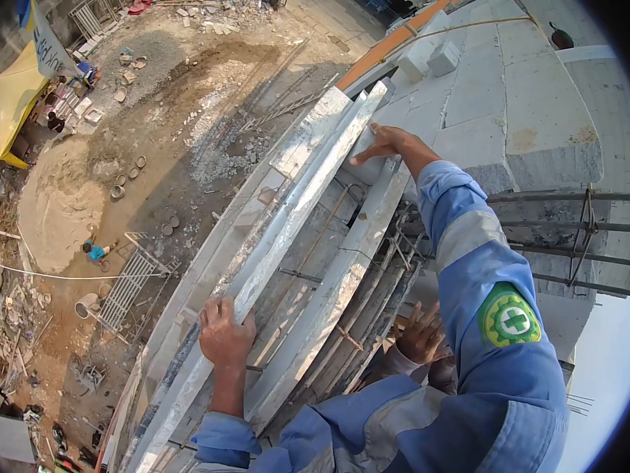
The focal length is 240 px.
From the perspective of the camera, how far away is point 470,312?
0.173 m

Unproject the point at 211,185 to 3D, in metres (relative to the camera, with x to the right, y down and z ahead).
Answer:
(-2.422, -1.232, 5.253)

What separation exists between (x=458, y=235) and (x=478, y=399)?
165 mm

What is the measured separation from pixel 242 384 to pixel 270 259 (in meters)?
0.240

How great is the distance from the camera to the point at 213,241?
2896 mm

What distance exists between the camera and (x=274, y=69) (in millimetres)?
5301

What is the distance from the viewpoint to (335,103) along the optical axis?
1.897ft

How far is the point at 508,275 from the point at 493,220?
0.078 metres

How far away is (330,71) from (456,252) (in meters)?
7.388

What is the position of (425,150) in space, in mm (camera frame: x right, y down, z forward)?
(187, -144, 356)

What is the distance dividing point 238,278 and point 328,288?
189 mm

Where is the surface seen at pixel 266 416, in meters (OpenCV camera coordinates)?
(-0.087, 0.350, 0.368)

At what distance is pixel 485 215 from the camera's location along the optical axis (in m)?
0.215

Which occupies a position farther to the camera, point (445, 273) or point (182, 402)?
point (182, 402)

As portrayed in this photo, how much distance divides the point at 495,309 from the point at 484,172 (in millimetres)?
286

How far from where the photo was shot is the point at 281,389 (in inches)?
15.03

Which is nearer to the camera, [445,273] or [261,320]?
[445,273]

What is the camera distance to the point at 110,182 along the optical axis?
12.513 ft

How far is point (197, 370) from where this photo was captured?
0.380 metres

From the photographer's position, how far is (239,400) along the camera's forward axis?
33.5 cm
